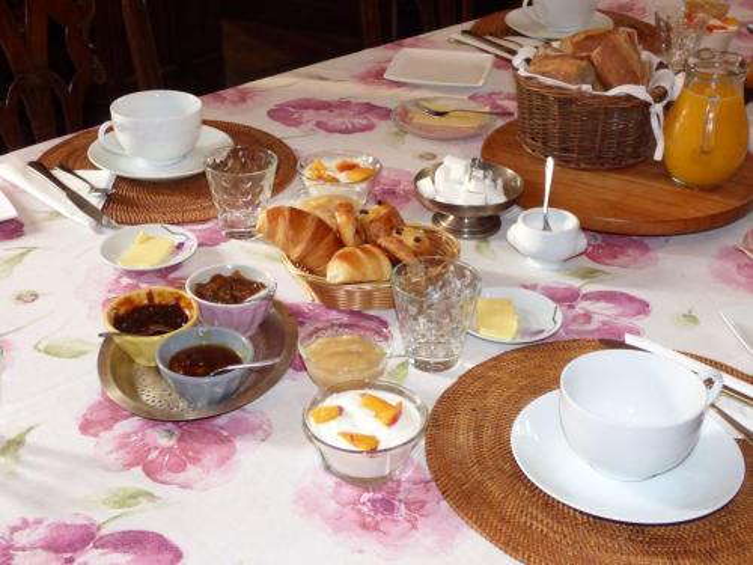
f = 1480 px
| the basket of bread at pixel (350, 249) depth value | 1406 mm |
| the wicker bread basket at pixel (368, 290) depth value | 1392 mm |
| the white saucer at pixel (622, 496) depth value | 1169 mm |
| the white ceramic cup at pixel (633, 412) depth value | 1214 mm |
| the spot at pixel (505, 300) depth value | 1401 mm |
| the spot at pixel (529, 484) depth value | 1198 mm |
